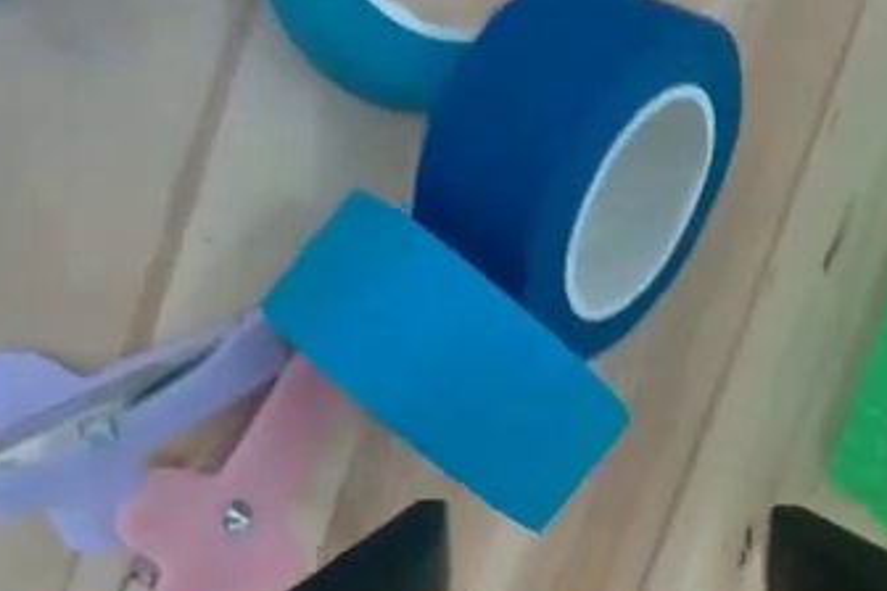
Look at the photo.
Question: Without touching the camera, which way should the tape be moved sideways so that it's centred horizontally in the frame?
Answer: left

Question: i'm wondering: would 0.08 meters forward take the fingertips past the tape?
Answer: Yes.

